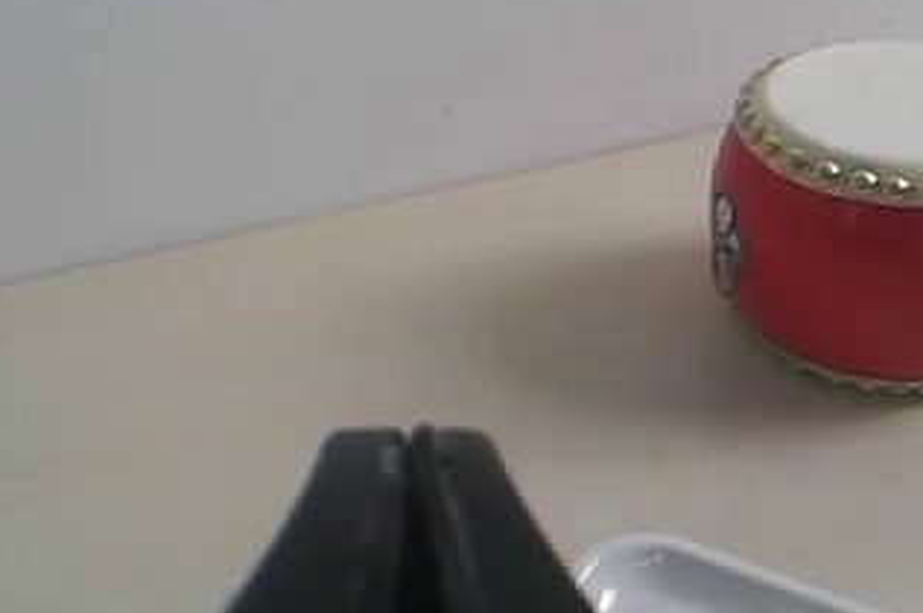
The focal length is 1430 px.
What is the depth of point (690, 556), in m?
0.495
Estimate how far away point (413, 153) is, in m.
0.726
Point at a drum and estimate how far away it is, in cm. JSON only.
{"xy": [889, 179], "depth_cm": 53.3}
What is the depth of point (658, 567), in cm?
50.0
